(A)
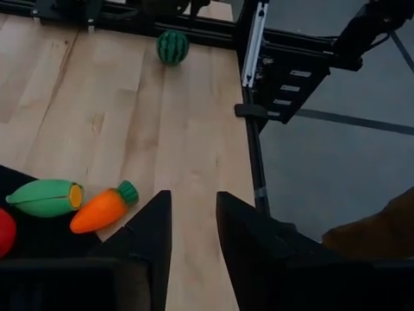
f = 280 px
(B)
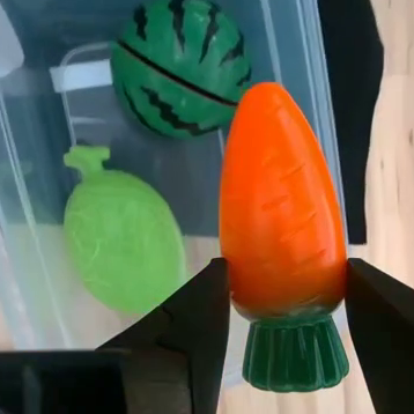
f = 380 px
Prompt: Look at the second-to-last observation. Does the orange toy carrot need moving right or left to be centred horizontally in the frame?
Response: Right.

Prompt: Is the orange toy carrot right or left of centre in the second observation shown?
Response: Right.

